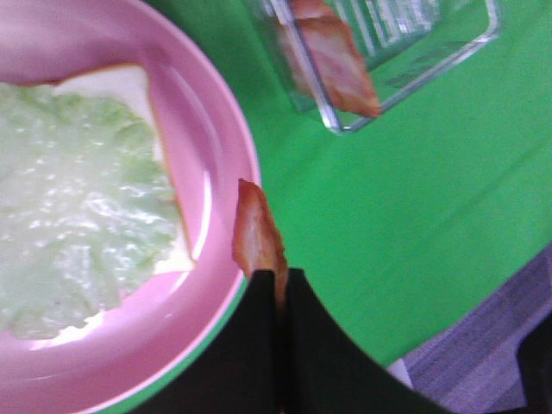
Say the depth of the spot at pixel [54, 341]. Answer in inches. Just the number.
8.6
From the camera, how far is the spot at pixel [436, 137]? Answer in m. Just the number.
0.320
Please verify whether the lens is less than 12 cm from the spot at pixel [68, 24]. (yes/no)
no
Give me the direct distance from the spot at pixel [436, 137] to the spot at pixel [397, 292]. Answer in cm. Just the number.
12.4
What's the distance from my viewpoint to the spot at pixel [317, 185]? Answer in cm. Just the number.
28.2
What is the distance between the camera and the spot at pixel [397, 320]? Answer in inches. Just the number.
13.5
